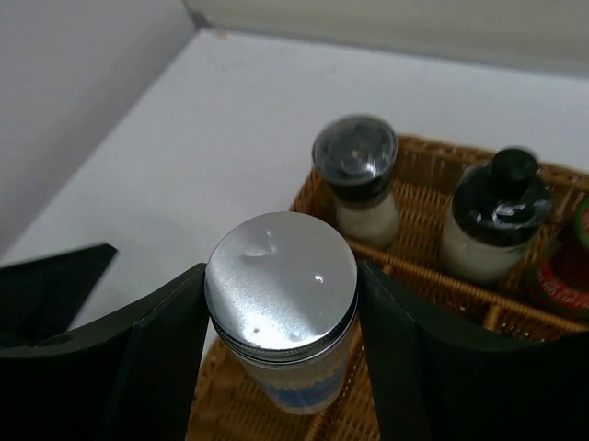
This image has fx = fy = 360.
(1) Please estimate how far the dark-lidded jar at pixel <356, 179> lies from the black-capped white bottle at pixel <495, 220>. Answer in meters.
Solution: 0.10 metres
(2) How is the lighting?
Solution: Dim, with dark shadows in the foreground
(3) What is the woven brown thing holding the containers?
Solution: A wicker basket or tray
(4) Tell me if the dark-lidded jar at pixel <356, 179> is farther away than the surface at <323, 351>. Reply YES or NO.
Solution: YES
(5) Is it the black-capped white bottle at pixel <495, 220> or the surface at <218, 118> that's farther from the camera?
Solution: the surface at <218, 118>
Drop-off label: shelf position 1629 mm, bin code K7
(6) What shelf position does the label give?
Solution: The label gives a shelf position of 1629 mm.
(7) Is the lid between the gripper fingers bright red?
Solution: No, it's silver
